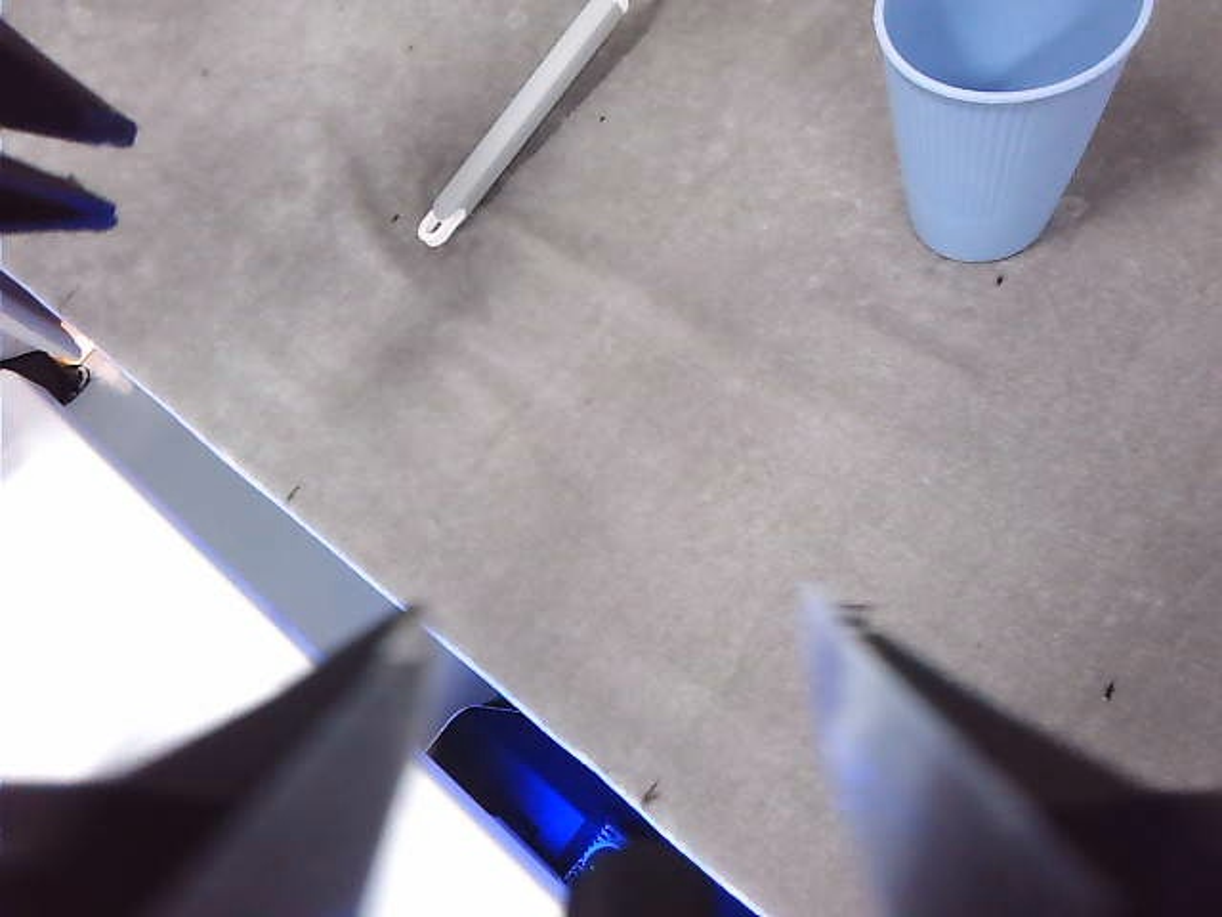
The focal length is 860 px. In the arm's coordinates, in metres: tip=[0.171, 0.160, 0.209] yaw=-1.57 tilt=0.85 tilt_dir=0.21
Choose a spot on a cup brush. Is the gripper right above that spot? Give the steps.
Cup brush: at (526, 117)
Where the gripper would land: (750, 771)
Error right in the picture ~ -0.098 m
Error up in the picture ~ 0.323 m
Picture right, in the arm's axes = (cos(yaw), sin(yaw)) = (cos(-1.57), sin(-1.57)) = (0.001, -1.000)
Picture up, in the arm's axes = (-sin(yaw), cos(yaw)) = (1.000, 0.001)
Move = error right * picture right + error up * picture up = -0.098 * (0.001, -1.000) + 0.323 * (1.000, 0.001) = (0.323, 0.098) m
Target = tip + move = (0.171, 0.160) + (0.323, 0.098) = (0.494, 0.258) m
Length of the move = sqrt(0.323**2 + 0.098**2) = 0.338 m
Lined up (within 0.02 m)? 0.338 >= 0.02, so no
